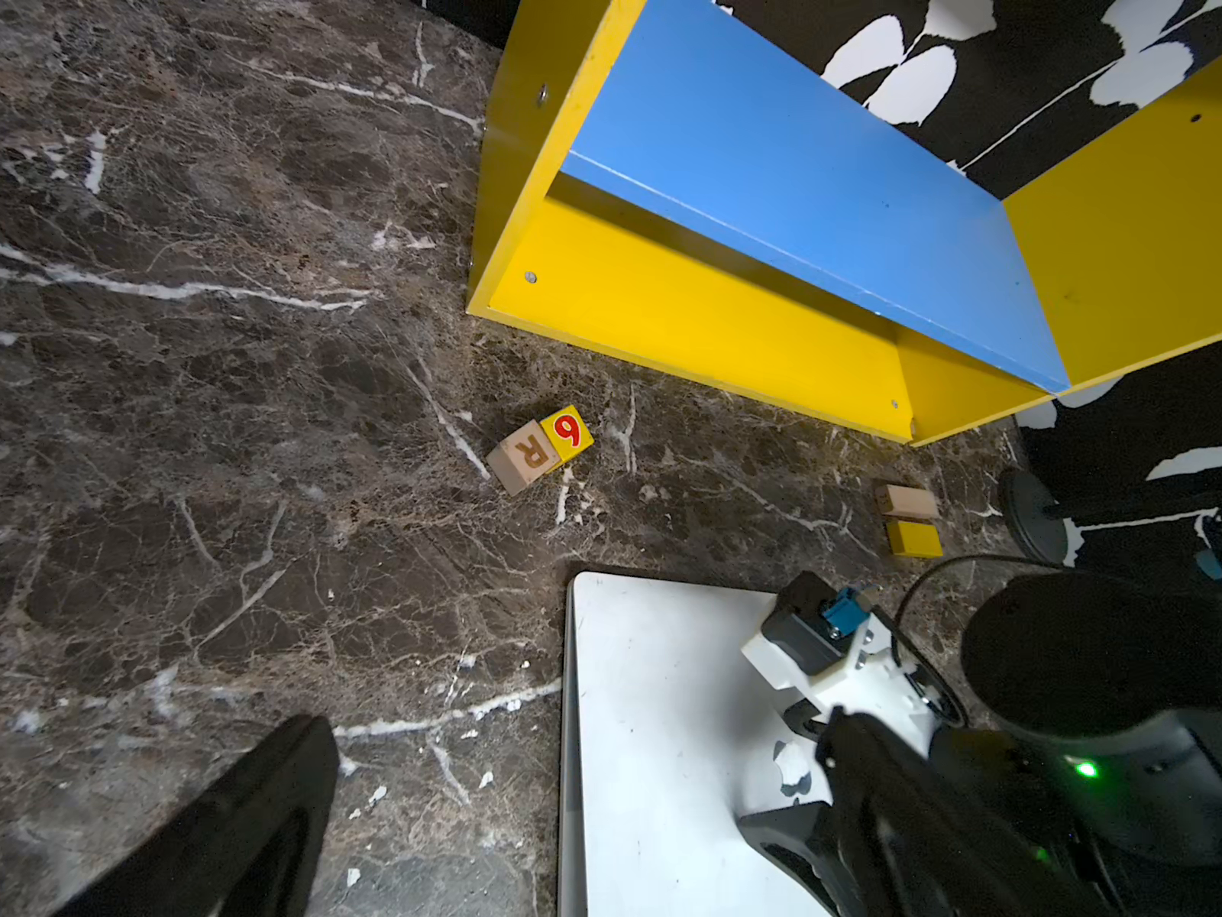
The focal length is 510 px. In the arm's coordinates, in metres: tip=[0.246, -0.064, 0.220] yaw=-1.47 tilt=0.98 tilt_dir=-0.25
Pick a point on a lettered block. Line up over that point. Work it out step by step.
Lettered block: at (523, 456)
Where the gripper would land: (394, 708)
Gap right in the image ≈ 0.051 m
Gap up in the image ≈ 0.129 m
Image right, in the arm's axes = (cos(yaw), sin(yaw)) = (cos(-1.47), sin(-1.47)) = (0.101, -0.995)
Image up, in the arm's axes = (-sin(yaw), cos(yaw)) = (0.995, 0.101)
Move = gap right × image right + gap up × image up = 0.051 × (0.101, -0.995) + 0.129 × (0.995, 0.101) = (0.134, -0.038) m
New position = tip + move = (0.246, -0.064) + (0.134, -0.038) = (0.380, -0.102) m
Length of the move = √(0.134² + (-0.038)²) = 0.139 m
Lined up before the move (within 0.02 m)? 0.139 ≥ 0.02, so no
